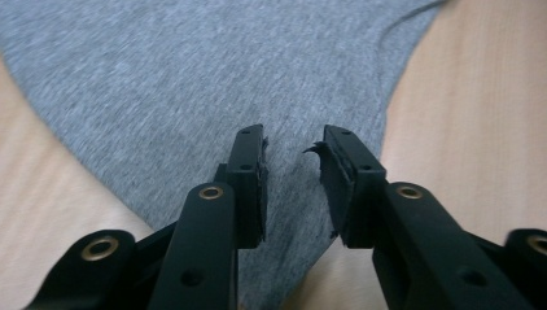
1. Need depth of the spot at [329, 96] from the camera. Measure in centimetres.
18 cm.
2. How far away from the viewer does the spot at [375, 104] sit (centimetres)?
18 cm.
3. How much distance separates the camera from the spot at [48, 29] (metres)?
0.19 m.
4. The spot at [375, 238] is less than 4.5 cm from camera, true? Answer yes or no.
No.
